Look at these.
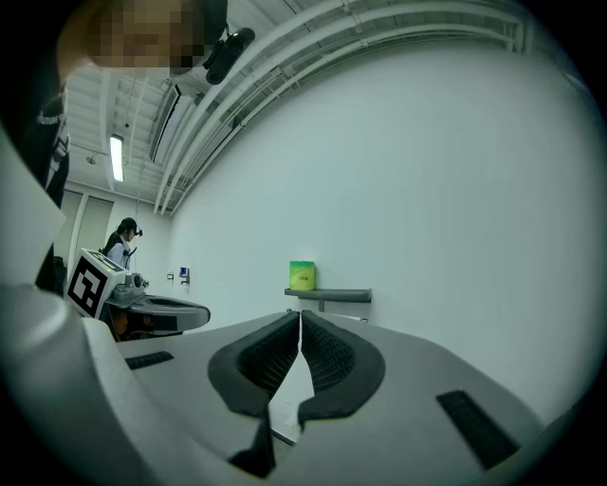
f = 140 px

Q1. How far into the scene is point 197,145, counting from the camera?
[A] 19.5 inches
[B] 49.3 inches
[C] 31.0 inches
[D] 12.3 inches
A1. [B] 49.3 inches

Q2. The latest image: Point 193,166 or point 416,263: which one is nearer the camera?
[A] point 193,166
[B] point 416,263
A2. [B] point 416,263

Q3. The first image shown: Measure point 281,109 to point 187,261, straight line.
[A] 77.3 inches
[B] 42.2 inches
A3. [A] 77.3 inches

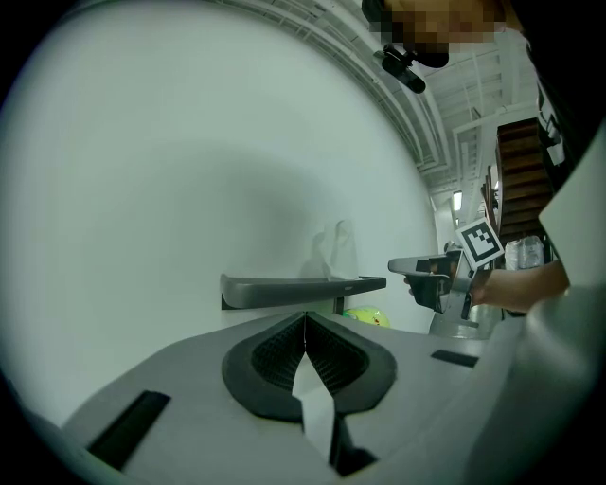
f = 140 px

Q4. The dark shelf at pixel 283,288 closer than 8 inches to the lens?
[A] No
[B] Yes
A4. [B] Yes

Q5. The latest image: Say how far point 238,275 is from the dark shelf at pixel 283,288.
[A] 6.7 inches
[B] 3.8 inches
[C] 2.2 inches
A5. [B] 3.8 inches

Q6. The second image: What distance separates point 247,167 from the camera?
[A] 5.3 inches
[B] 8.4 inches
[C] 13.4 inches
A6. [B] 8.4 inches

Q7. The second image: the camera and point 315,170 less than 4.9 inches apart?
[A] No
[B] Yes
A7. [A] No

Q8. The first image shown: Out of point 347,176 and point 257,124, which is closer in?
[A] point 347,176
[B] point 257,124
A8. [A] point 347,176

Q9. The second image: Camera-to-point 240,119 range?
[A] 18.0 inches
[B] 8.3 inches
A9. [B] 8.3 inches

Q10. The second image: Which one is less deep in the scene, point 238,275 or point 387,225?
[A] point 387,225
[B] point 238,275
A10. [B] point 238,275

